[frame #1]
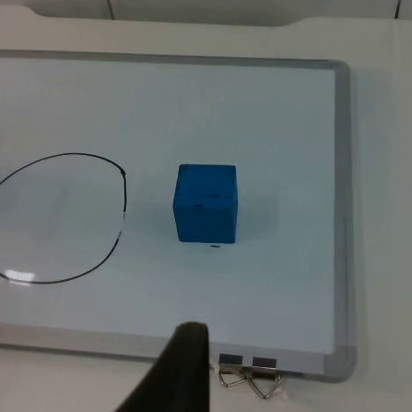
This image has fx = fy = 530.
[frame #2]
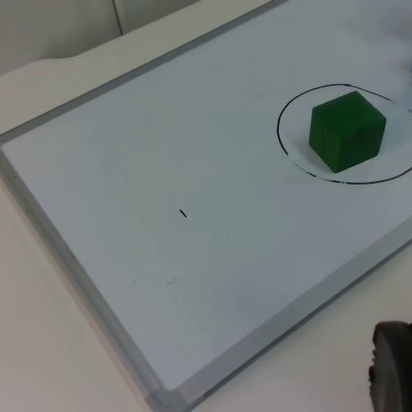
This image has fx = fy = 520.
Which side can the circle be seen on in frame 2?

right

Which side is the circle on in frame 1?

left

